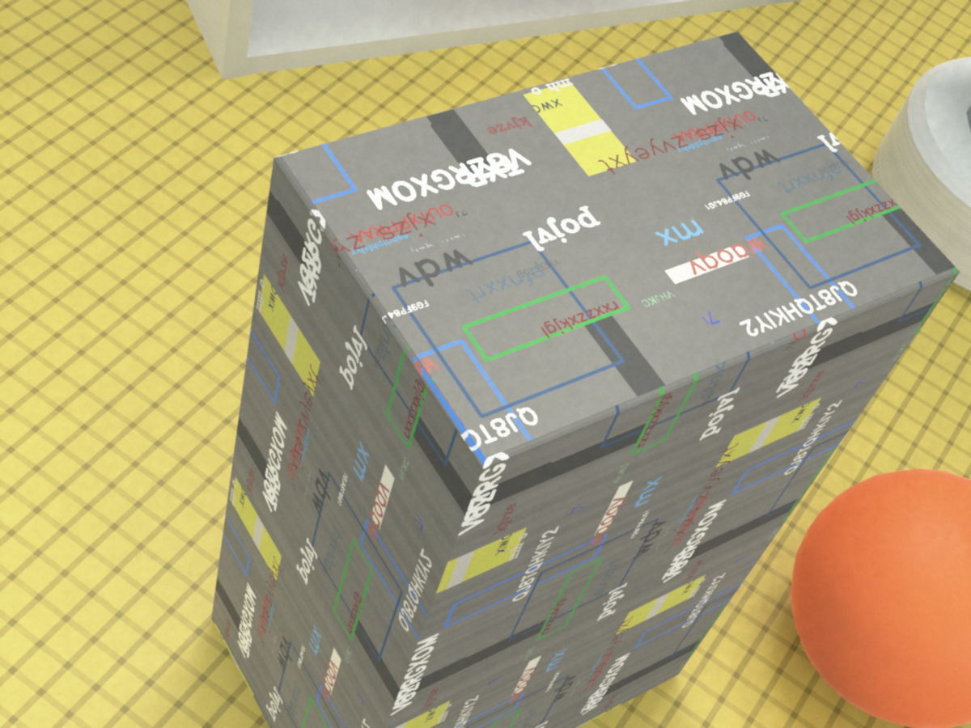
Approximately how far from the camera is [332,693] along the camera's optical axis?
285 mm

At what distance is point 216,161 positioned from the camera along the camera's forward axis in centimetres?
43.2

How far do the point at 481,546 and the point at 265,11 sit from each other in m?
0.29

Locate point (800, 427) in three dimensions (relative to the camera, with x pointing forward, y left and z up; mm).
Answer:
(261, -56, -11)

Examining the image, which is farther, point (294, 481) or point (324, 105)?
point (324, 105)

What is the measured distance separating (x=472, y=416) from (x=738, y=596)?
0.636 feet

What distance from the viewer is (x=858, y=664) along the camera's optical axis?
33.5 cm

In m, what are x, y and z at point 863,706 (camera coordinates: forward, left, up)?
(0.345, -0.088, -0.080)

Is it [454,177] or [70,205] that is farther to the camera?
[70,205]

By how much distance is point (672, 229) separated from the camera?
234 millimetres

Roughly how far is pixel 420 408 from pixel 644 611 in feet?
0.35

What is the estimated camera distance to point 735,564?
1.012 ft

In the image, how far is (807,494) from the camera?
0.40m

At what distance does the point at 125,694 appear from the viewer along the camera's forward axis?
0.33 metres

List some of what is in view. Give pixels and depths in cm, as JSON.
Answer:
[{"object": "box", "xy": [547, 389], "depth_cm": 20.9}]

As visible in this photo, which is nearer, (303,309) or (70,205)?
(303,309)

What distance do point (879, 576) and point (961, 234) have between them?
157 mm

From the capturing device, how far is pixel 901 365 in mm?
440
